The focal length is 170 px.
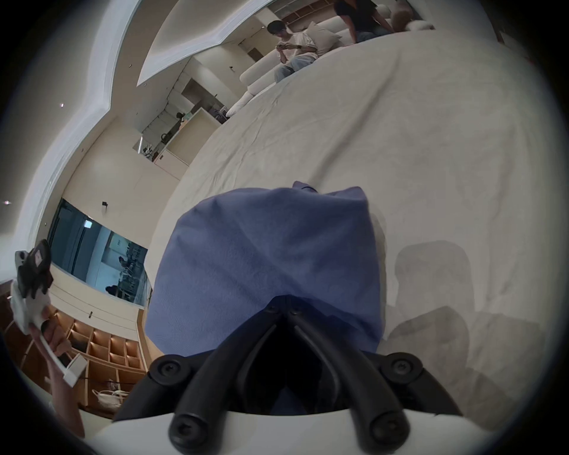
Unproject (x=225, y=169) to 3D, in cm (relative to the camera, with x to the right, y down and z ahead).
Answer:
(-12.5, -12.3, 33.2)

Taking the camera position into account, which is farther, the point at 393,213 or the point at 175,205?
the point at 175,205

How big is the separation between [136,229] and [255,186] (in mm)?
3340

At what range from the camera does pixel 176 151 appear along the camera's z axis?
9.769 feet

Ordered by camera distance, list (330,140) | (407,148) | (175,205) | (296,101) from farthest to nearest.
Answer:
1. (175,205)
2. (296,101)
3. (330,140)
4. (407,148)

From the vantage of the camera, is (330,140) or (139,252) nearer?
(330,140)

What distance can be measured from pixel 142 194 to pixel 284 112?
11.062 feet

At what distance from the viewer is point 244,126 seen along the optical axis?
1.417 feet

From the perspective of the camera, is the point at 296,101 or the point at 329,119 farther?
the point at 296,101

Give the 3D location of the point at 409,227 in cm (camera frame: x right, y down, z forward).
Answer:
(7.3, 0.0, 8.1)

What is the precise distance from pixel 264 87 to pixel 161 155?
93.50 inches

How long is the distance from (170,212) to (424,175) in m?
0.834

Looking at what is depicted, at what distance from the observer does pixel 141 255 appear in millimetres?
3749

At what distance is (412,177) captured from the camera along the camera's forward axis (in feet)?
0.291

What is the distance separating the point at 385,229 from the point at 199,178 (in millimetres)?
546

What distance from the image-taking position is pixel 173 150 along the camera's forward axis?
2.927m

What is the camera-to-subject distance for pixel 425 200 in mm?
79

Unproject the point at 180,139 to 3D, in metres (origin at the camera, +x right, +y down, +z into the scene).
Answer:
(-2.373, -2.016, 3.027)

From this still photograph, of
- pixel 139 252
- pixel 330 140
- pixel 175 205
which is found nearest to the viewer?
pixel 330 140

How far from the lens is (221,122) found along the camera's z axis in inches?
165.17

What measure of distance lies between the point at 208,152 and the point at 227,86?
4.718 metres

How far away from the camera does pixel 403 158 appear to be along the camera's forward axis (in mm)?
97

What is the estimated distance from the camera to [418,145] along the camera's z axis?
0.092m
